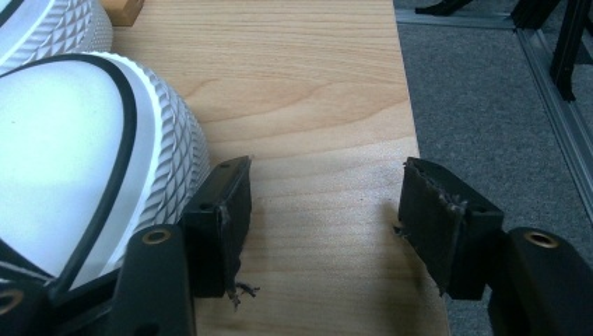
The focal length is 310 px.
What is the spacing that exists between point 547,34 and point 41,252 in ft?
4.553

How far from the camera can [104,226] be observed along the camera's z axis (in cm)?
6.9

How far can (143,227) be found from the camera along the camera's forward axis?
74 millimetres

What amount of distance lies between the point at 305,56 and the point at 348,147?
0.185 ft

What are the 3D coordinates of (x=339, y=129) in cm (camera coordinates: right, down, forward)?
(1.8, -1.6, 12.8)

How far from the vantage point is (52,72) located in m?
0.081

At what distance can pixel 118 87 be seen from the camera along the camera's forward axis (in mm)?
80

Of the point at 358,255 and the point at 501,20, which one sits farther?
the point at 501,20

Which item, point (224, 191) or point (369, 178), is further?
point (369, 178)

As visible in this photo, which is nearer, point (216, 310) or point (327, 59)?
point (216, 310)

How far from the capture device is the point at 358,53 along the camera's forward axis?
0.151 m

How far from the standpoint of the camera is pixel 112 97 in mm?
79

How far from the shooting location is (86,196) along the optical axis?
69 mm

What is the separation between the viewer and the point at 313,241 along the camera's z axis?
10.5cm

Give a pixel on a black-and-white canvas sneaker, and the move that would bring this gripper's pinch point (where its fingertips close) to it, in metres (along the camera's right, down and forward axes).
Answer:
(84, 161), offset (-0.058, -0.008, -0.042)

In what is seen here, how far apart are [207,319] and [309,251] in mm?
38

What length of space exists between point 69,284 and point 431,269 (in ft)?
0.270

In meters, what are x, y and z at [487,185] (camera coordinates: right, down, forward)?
(0.470, 0.044, 0.742)
